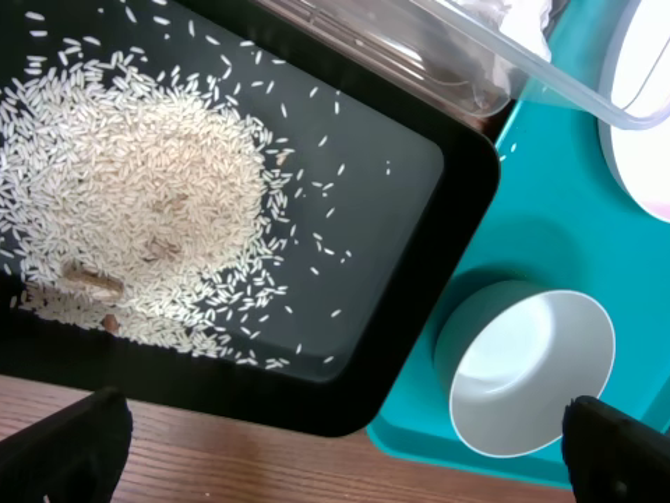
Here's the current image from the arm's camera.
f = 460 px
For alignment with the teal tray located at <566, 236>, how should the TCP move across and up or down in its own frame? Right by 5.9 inches, down by 2.2 inches.
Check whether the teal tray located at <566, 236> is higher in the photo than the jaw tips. Yes.
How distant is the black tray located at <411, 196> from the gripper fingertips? 7.5 inches.
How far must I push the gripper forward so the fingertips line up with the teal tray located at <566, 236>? 8.5 inches.
